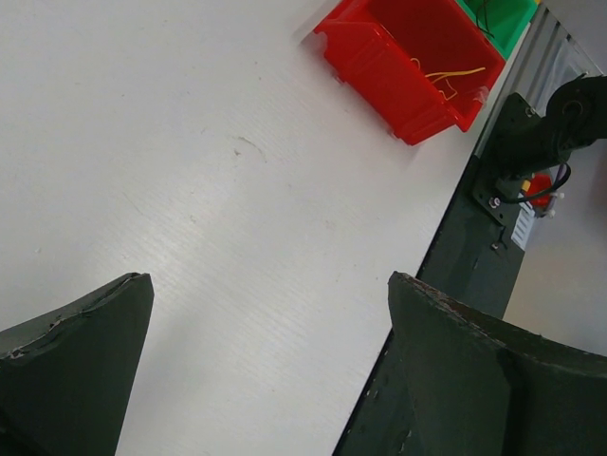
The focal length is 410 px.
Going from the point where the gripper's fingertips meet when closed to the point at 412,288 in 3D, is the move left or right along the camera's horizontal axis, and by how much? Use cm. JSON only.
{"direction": "right", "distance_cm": 4.5}

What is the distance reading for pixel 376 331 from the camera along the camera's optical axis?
42.2 cm

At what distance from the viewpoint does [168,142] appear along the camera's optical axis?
0.353 metres

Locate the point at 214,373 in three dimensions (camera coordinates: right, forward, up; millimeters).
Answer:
(-75, 338, -122)

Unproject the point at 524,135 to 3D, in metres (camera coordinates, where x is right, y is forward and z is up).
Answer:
(0.271, 0.527, 0.114)

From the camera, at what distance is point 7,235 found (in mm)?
283

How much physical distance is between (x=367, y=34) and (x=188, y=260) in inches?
10.53

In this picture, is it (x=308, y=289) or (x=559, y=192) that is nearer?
(x=308, y=289)

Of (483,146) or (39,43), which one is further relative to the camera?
(483,146)

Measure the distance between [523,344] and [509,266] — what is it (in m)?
0.500

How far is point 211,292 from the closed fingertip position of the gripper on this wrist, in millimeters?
214

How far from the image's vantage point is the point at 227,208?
368 millimetres

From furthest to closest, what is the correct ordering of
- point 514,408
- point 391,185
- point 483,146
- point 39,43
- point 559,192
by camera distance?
1. point 559,192
2. point 483,146
3. point 391,185
4. point 39,43
5. point 514,408

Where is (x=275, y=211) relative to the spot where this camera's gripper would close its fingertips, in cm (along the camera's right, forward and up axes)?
(-1.5, 24.2, 3.6)

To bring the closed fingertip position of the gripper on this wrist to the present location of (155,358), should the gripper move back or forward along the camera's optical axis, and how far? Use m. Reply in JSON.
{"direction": "forward", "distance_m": 0.169}

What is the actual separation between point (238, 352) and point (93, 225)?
0.160 meters

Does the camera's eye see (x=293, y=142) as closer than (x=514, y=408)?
No

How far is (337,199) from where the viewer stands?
1.403 feet

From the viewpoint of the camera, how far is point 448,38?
1.548 ft

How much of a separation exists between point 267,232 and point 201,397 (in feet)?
0.504

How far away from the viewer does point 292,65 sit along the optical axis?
43.1cm

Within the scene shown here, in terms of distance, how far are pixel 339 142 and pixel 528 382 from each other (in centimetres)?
38.9

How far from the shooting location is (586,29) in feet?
2.336

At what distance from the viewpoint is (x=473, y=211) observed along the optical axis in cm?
52.2

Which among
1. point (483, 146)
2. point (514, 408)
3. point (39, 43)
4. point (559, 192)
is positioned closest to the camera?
point (514, 408)

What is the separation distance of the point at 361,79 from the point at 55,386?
16.82 inches

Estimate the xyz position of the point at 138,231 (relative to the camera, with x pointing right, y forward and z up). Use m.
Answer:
(-0.135, 0.328, -0.003)
